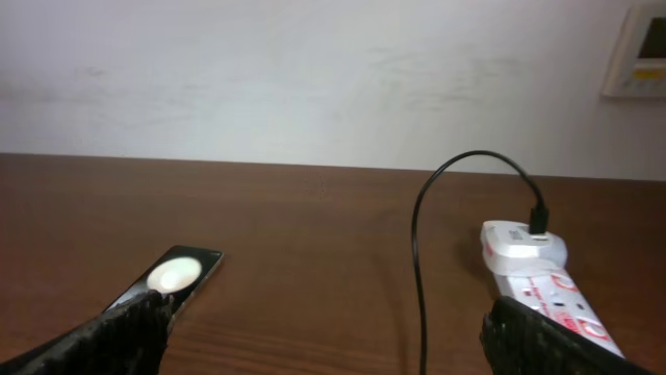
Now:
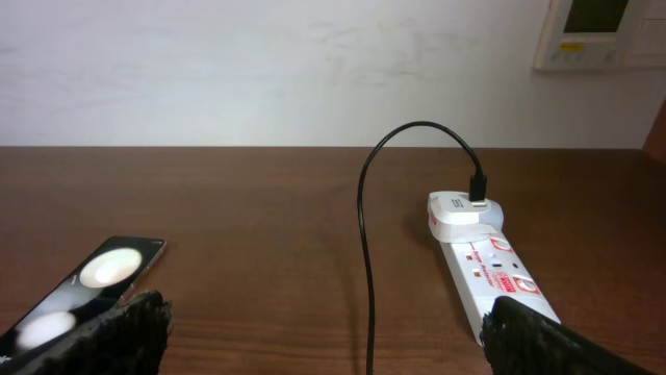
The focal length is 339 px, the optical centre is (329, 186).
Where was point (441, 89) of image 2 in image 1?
[499, 114]
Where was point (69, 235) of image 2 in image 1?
[139, 241]
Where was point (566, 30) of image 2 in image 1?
[641, 56]
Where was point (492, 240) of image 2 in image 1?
[553, 276]
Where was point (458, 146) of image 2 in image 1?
[517, 174]
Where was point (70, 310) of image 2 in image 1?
hidden
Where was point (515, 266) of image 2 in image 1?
[580, 307]
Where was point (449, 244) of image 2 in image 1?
[504, 277]
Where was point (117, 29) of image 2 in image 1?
[190, 55]
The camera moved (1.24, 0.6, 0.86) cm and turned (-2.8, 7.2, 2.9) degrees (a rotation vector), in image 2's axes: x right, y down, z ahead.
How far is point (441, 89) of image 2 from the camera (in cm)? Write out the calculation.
In image 1: (499, 114)
Lens distortion: small
Without the rotation = (499, 114) rotated by (2.8, -7.2, -2.9) degrees = (446, 94)
Parallax in x = 446 − 441 = 5 px, too small to triangulate
Estimated depth ≈ 57.0 cm
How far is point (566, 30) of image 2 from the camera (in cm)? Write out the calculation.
In image 1: (641, 56)
Lens distortion: small
Without the rotation = (641, 56) rotated by (2.8, -7.2, -2.9) degrees = (569, 37)
Parallax in y = 37 − 30 = 7 px, too small to triangulate
Estimated depth ≈ 50.9 cm
